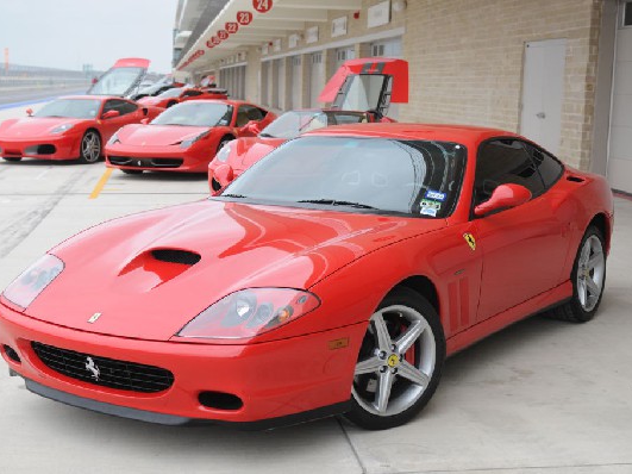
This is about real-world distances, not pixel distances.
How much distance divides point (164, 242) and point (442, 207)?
1316 mm

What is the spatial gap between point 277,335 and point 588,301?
2.91 m

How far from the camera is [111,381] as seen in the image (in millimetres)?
3456

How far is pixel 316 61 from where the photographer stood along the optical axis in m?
32.1

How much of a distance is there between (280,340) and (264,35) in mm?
37317

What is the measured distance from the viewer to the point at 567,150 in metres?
12.6

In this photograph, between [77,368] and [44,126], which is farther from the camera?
[44,126]

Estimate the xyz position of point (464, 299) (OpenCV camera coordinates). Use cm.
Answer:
(69, 29, 421)

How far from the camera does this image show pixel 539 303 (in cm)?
496

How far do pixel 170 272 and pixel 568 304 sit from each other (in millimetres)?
2688

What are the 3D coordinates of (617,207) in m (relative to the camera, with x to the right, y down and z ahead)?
(3.53, -0.34, 10.67)

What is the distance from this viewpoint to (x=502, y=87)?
48.3 ft

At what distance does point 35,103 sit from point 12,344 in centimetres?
5071

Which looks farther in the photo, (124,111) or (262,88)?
(262,88)

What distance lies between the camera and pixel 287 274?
3.48 metres

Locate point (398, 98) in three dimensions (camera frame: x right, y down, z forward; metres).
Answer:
(1.17, -1.97, 12.91)

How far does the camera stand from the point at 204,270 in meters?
3.63

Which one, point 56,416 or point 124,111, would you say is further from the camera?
point 124,111

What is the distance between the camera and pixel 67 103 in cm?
1716

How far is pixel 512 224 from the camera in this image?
15.1ft

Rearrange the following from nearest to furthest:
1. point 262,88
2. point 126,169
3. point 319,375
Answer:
point 319,375 < point 126,169 < point 262,88

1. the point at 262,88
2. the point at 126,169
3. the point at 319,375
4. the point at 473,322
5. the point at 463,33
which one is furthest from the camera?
the point at 262,88

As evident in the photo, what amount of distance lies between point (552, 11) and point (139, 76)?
95.5 feet
